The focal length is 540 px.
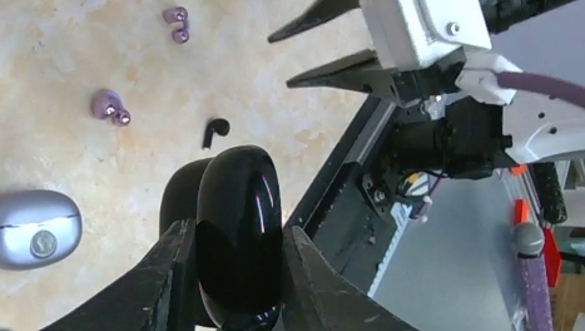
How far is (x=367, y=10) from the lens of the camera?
0.25 m

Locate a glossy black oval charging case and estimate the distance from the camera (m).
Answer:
(238, 189), 0.141 m

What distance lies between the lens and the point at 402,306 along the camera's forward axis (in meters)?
0.69

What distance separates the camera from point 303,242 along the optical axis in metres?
0.13

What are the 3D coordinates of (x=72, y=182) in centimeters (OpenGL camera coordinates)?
(-15.3, -1.2, -36.1)

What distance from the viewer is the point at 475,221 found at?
2.915 ft

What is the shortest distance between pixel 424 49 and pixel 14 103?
25.3 centimetres

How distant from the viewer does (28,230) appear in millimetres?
307

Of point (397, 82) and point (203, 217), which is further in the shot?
point (397, 82)

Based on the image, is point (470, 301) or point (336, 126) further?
point (470, 301)

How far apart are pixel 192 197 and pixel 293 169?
390 mm

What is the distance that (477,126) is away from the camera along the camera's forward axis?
60.2cm

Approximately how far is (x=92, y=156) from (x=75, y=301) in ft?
0.33

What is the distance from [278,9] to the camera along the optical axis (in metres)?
0.55

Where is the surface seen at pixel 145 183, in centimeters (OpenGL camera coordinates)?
(-11.4, -1.4, -40.9)

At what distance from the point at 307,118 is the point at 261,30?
10.5 cm

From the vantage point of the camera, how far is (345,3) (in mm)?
325

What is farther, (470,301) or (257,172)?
(470,301)
